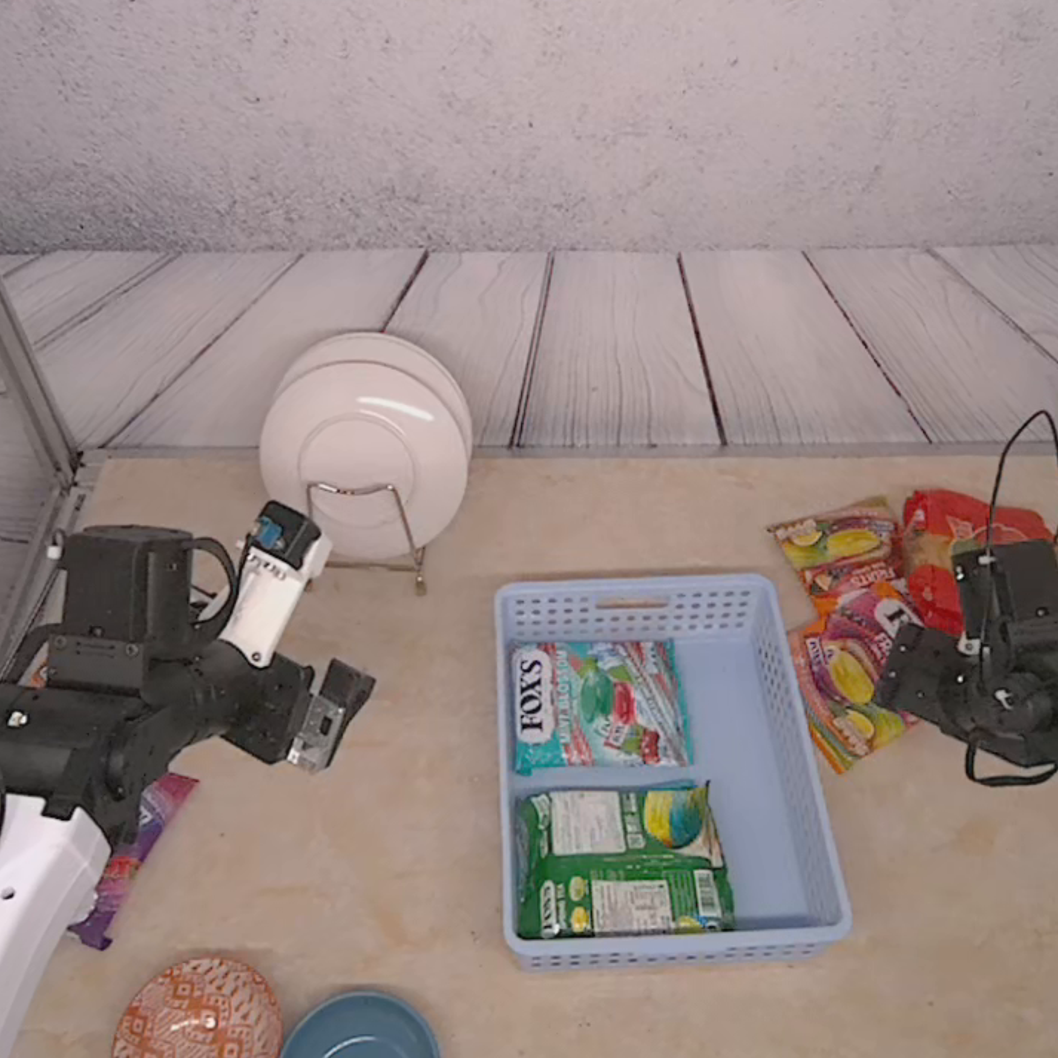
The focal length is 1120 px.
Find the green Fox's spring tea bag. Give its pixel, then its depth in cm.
(629, 861), 87.8 cm
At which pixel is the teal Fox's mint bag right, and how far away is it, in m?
(600, 701), 1.003 m
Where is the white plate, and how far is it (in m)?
(368, 434), 1.029 m
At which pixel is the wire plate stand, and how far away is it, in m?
(417, 563), 1.106 m
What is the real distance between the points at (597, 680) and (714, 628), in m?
0.130
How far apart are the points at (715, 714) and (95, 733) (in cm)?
62.8
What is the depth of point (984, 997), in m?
0.863
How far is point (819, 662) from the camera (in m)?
1.038
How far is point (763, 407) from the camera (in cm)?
122.6
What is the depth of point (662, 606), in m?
1.038
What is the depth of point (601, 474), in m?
1.223
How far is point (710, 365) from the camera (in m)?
1.177
